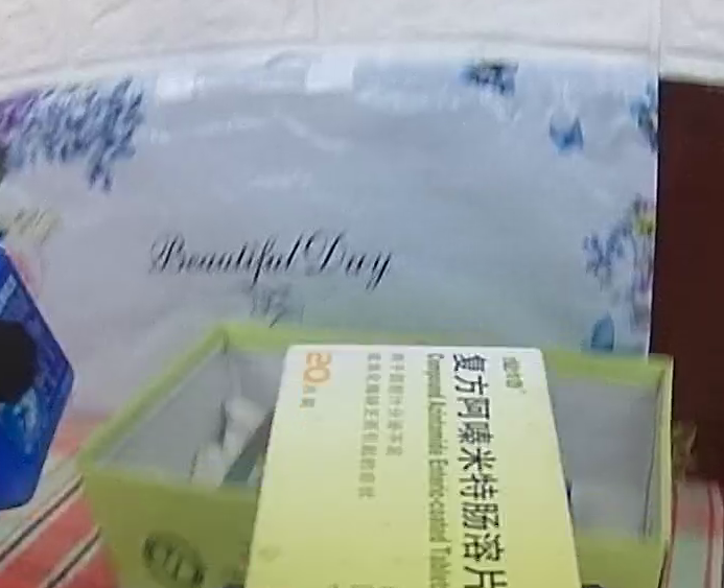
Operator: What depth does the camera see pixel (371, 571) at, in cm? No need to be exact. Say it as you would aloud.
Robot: thirteen centimetres
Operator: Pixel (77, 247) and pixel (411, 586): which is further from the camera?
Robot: pixel (77, 247)
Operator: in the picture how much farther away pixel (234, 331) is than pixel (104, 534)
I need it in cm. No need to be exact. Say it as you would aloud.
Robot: twelve centimetres
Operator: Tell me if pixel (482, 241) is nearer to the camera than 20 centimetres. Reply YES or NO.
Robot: NO
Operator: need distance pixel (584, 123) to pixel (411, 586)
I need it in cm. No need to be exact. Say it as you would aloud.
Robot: thirty-four centimetres
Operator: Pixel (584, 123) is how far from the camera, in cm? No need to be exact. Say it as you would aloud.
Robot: forty-one centimetres
